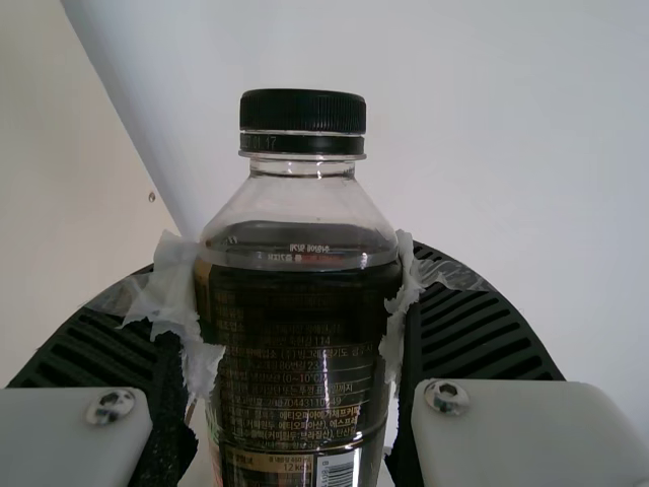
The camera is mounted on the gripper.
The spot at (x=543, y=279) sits 25.2 in from the camera.
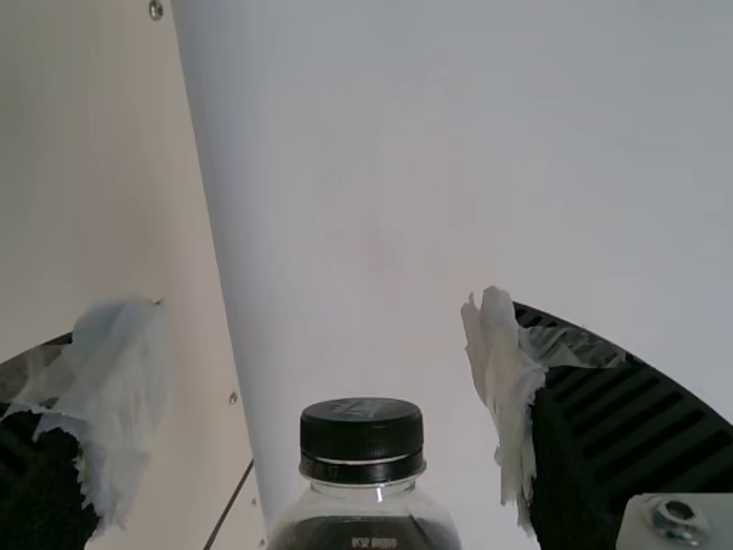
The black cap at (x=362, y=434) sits 6.1 in from the camera.
